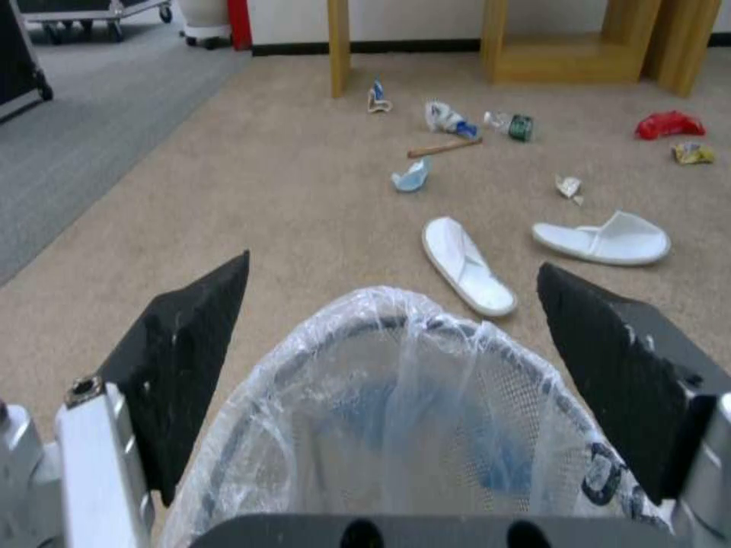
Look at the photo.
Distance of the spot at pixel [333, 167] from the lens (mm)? The depth is 1093 mm.
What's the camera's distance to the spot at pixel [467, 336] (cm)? Somewhere near 27.2 cm.
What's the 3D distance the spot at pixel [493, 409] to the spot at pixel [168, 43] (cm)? I'd say 283.7 cm.
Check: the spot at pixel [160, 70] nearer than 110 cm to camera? no
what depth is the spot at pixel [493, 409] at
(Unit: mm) It's roughly 274 mm from the lens.
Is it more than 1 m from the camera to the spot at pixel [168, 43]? yes
